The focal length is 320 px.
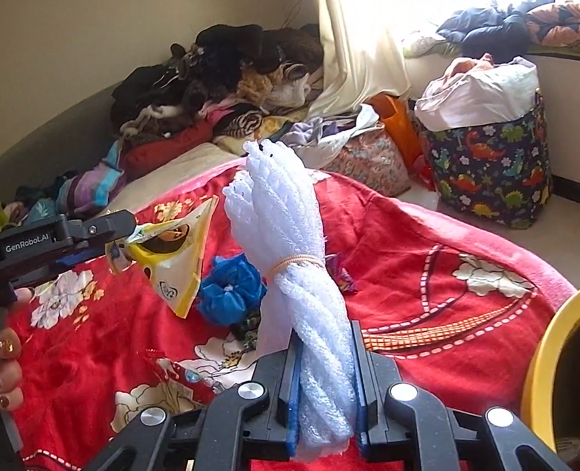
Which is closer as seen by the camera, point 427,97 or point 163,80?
point 427,97

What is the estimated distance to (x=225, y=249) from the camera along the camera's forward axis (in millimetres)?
415

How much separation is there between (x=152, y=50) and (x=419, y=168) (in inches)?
80.71

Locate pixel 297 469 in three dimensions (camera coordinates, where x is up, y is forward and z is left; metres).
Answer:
(-0.148, 0.162, 0.000)

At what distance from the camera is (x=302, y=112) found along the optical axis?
168.4 cm

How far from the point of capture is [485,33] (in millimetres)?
962

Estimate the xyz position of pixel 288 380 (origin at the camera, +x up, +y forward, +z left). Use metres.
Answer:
(-0.041, 0.083, 0.001)

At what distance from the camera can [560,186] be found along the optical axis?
101.0 cm

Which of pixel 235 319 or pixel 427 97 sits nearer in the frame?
pixel 235 319

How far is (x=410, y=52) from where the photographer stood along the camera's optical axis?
4.638 ft

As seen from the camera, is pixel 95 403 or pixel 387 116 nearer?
pixel 95 403

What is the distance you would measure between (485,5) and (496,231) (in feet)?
3.694

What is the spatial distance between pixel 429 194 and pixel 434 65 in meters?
0.701

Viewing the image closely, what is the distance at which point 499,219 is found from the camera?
1020 millimetres

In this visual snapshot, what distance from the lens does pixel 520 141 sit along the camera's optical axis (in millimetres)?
823

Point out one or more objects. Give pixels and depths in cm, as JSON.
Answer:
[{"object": "blue plastic bag", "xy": [230, 289], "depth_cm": 29.6}, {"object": "dinosaur-print laundry basket", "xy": [489, 159], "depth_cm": 91.2}, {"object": "wrapper", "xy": [173, 257], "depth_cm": 19.1}]

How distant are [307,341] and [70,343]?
408mm

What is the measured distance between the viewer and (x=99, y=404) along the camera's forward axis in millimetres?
241
